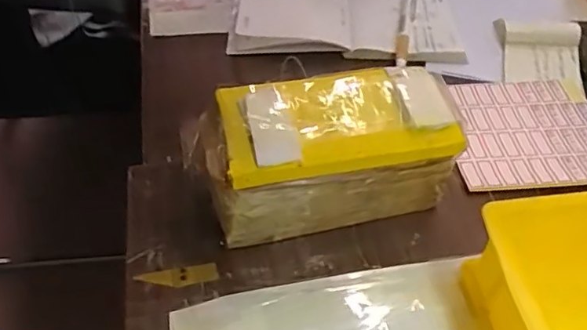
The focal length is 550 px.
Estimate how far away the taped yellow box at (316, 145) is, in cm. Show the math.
Edge pixels: (205, 172), (463, 125)
Real size ≈ 18.5 cm
Apparent size = √((463 − 205)² + (172 − 125)²) = 262 px
Depth = focal length × real size ÷ apparent size = 550 × 18.5 ÷ 262 = 38.8 cm
